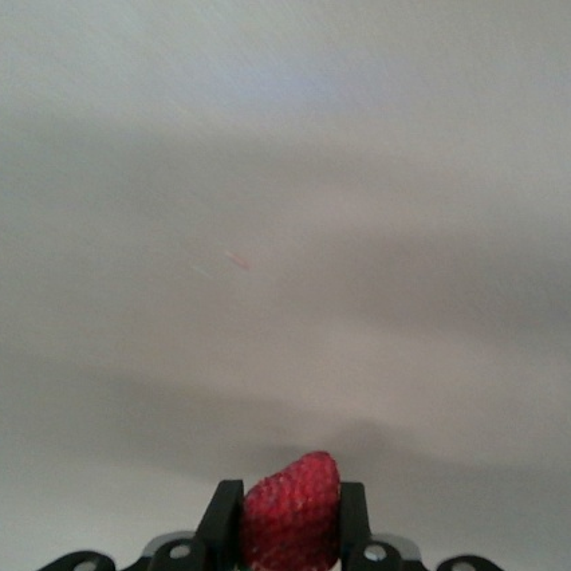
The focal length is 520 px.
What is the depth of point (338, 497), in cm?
14.2
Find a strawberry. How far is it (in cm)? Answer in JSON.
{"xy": [290, 516], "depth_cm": 13.1}
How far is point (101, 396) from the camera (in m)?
0.188
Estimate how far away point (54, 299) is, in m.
0.177
